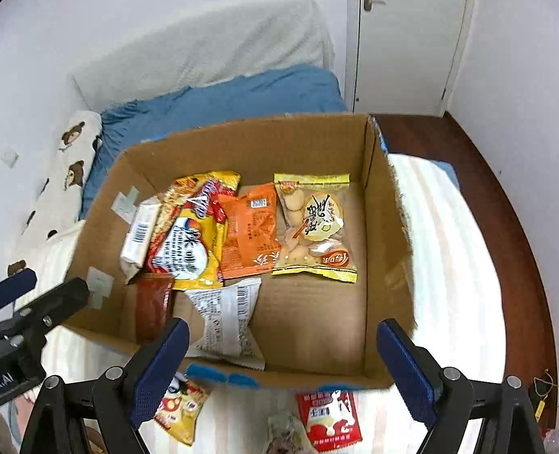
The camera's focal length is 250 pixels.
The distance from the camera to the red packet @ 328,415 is 19.2 centimeters.
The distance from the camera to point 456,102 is 143.2 centimeters.
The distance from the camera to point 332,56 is 126.5 centimeters.
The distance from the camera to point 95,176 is 99.3 centimeters.
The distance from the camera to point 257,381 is 13.1 centimeters.
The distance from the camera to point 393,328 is 9.1 centimeters.
